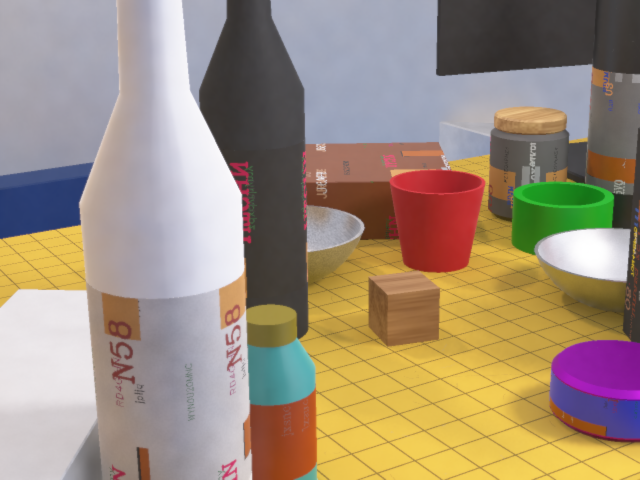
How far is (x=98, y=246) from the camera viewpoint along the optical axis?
498mm

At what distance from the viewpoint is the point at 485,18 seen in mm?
1203

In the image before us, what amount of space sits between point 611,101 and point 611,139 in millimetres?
36

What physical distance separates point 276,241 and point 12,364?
0.223 metres

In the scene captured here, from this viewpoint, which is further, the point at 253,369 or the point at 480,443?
the point at 480,443

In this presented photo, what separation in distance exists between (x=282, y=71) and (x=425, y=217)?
0.232 metres

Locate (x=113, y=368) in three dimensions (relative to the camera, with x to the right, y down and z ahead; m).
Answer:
(-0.096, 0.060, 0.514)

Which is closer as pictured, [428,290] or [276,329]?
[276,329]

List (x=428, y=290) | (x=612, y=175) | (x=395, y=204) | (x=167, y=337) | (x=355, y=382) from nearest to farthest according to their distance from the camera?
(x=167, y=337) < (x=355, y=382) < (x=428, y=290) < (x=395, y=204) < (x=612, y=175)

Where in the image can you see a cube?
(403, 308)

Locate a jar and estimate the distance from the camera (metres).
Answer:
(525, 153), 1.074 metres

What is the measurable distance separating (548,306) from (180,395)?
1.477 feet

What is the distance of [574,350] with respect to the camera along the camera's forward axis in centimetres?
71.7

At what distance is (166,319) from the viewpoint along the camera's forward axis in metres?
0.499

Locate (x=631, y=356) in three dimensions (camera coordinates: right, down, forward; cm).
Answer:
(20.0, 7.5, 70.7)

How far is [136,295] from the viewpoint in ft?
1.627

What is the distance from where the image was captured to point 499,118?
1087 mm

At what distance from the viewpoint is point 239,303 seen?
1.720 ft

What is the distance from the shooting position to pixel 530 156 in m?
1.073
